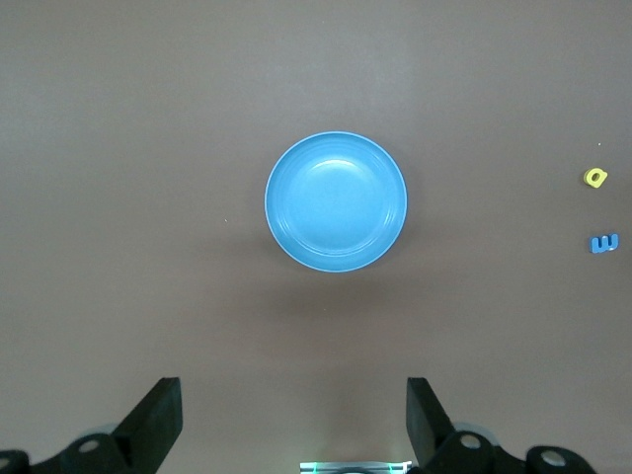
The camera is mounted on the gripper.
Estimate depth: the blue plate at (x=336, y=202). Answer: The blue plate at (x=336, y=202) sits about 55.0 centimeters away.
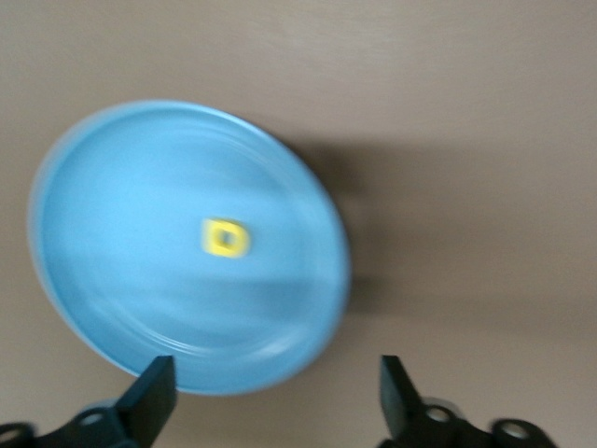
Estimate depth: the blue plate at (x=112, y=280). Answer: The blue plate at (x=112, y=280) sits about 25.2 centimeters away.
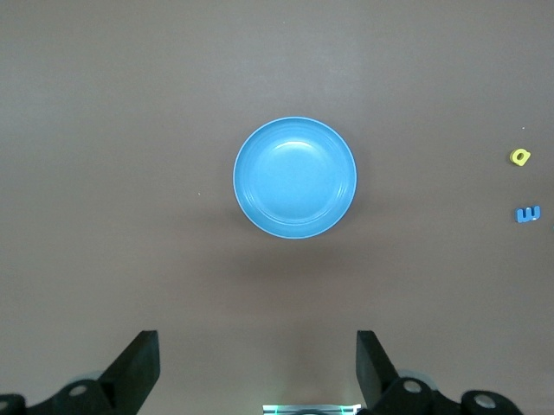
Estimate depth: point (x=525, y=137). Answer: Point (x=525, y=137) sits about 53.1 centimeters away.
